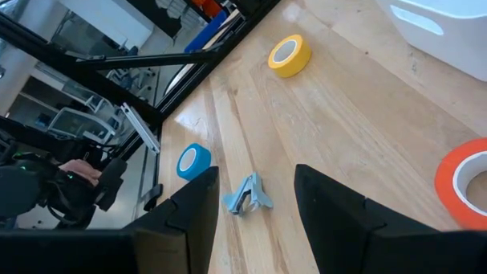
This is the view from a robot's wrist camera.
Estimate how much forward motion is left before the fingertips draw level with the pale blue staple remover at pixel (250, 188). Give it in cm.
~16.5cm
